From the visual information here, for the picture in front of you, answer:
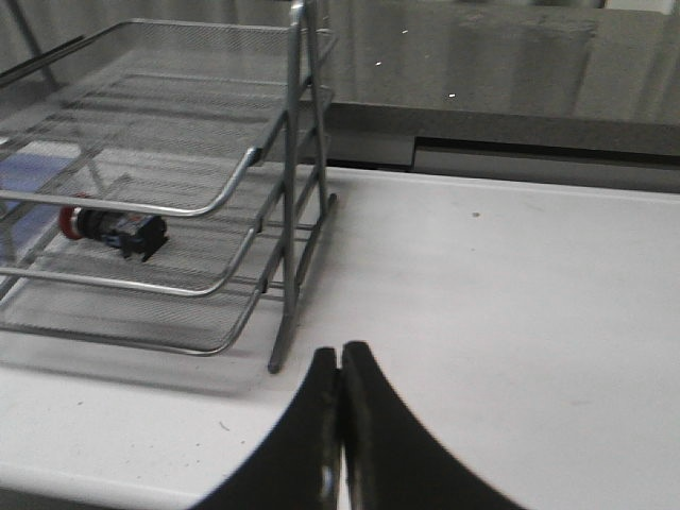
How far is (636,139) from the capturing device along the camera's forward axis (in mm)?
620

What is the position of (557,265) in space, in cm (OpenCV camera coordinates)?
(23.1, 2.3, 55.1)

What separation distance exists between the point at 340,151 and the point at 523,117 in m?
0.23

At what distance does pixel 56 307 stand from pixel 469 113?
1.631 feet

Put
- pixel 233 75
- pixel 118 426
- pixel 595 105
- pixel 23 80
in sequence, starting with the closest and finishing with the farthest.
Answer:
pixel 118 426, pixel 23 80, pixel 233 75, pixel 595 105

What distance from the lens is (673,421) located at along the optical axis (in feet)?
1.30

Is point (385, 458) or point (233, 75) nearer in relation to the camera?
point (385, 458)

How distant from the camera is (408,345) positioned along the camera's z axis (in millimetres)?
461

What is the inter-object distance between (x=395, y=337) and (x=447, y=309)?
0.206 feet

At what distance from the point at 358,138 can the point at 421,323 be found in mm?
304

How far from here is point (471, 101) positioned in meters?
0.66

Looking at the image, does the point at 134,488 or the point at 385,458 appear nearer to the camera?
the point at 385,458

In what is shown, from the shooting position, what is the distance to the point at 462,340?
1.525ft

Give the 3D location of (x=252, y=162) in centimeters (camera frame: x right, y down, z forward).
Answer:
(-5.6, -5.3, 34.6)

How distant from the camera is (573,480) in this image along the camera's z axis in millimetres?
360

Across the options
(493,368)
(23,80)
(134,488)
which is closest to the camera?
(134,488)

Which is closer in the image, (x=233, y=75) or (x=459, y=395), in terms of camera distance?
(x=459, y=395)

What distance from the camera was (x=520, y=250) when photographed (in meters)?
0.57

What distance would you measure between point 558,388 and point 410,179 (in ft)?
1.14

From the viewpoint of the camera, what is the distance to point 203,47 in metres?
0.61

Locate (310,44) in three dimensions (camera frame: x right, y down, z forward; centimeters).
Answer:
(-2.2, -16.6, 43.9)

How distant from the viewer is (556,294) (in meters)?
0.51

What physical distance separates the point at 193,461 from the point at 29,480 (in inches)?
4.39
